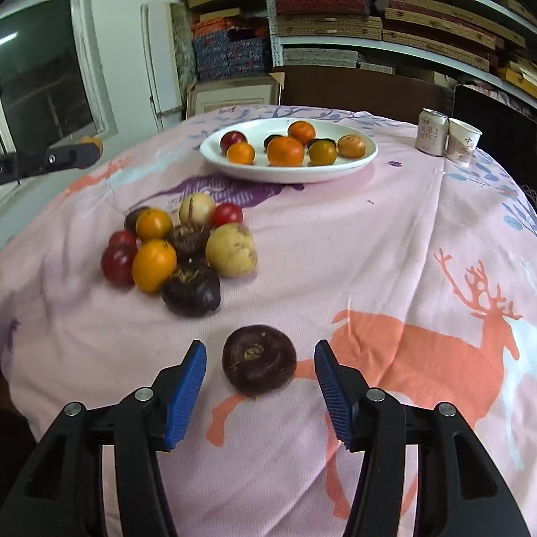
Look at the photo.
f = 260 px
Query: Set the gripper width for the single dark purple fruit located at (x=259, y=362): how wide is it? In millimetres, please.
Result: 40mm
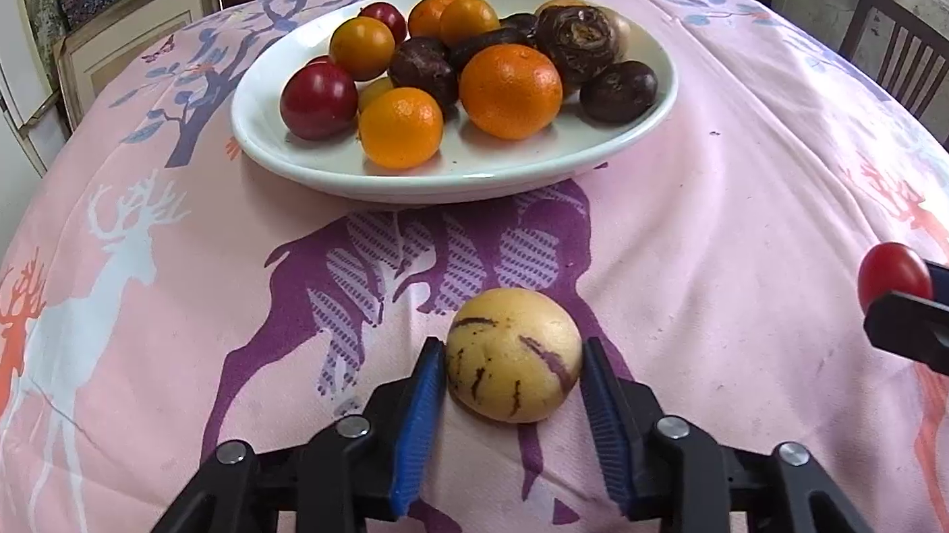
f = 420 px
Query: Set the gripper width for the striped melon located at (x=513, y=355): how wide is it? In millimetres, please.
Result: 37mm
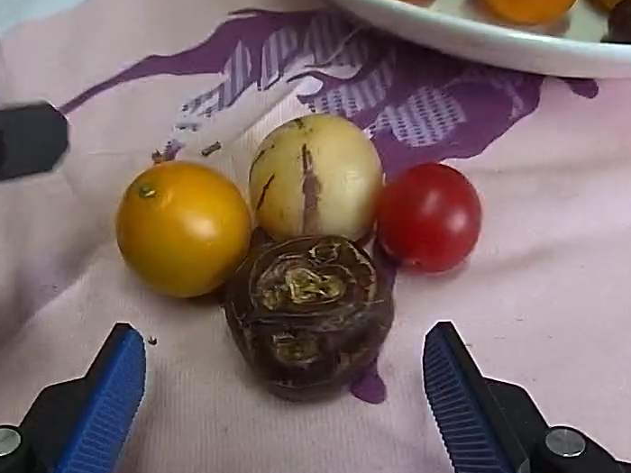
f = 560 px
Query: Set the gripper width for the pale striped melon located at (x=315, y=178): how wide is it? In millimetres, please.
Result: 37mm
